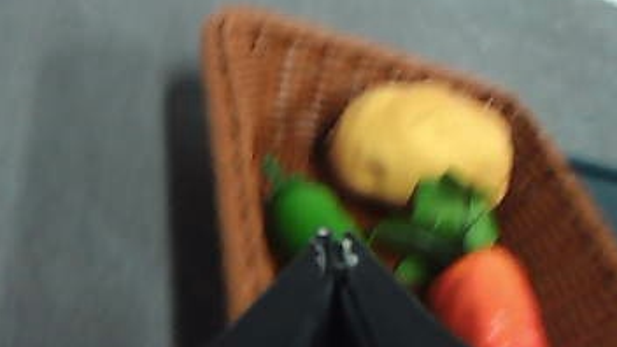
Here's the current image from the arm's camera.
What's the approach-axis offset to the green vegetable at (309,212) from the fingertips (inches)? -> 6.7 in
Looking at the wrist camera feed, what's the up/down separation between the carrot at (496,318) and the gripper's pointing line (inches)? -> down: 4.7 in
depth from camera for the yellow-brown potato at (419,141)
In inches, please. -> 14.3 in
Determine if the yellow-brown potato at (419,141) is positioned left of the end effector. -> no
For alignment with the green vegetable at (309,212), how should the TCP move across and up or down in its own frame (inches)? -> left: 0.4 in; down: 3.3 in
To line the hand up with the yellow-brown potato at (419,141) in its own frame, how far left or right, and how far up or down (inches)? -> right: 1.5 in; down: 2.9 in
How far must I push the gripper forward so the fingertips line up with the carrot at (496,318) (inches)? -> 5.9 in
